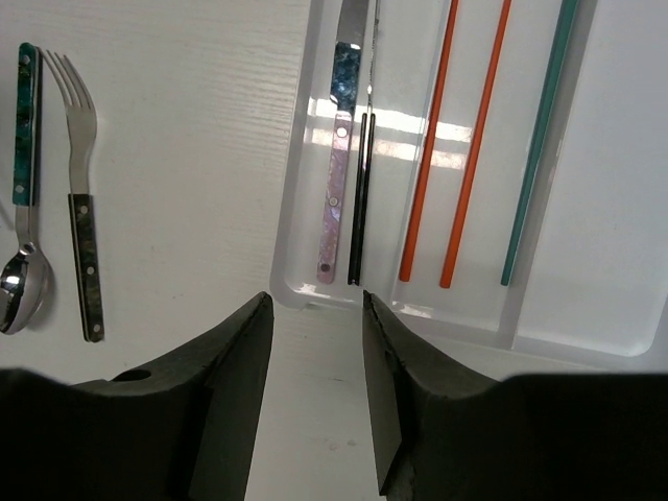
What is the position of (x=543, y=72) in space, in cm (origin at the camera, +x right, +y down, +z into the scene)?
(13.3, -11.7, 25.8)

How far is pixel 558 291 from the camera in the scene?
27.7 cm

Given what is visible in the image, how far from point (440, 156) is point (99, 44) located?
253mm

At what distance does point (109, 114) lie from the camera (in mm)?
295

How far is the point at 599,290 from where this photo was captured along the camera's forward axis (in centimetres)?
27.4

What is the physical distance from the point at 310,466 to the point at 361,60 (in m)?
0.302

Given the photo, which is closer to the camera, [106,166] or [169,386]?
[169,386]

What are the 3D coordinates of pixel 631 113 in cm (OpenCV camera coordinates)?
(18.8, -9.1, 25.6)

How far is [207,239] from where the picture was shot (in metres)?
0.302

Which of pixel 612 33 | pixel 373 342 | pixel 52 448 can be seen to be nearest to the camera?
pixel 52 448

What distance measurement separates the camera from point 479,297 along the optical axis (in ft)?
0.932

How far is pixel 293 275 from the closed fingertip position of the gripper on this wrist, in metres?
0.150

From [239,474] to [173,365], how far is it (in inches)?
1.47

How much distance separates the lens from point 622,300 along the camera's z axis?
0.274m

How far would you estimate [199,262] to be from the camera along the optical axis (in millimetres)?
305

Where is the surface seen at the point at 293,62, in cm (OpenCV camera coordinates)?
(-2.7, -13.2, 27.5)

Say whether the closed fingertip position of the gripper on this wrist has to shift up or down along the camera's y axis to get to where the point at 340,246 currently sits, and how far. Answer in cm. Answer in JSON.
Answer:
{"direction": "up", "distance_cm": 2.4}

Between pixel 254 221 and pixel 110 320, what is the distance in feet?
0.472

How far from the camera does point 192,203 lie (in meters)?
0.298

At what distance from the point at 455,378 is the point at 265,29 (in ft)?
0.901

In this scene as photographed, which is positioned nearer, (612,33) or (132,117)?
(612,33)

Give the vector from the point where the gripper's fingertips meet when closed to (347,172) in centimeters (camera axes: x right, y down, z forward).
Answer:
(1.5, -7.4, 13.1)

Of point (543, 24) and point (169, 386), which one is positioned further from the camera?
point (543, 24)

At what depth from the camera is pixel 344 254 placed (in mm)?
289

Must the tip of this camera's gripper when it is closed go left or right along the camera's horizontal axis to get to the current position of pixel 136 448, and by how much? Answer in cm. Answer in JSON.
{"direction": "left", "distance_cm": 2.0}

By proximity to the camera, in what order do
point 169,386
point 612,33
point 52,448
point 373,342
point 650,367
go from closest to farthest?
1. point 52,448
2. point 169,386
3. point 373,342
4. point 612,33
5. point 650,367

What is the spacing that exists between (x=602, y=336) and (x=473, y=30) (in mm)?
222
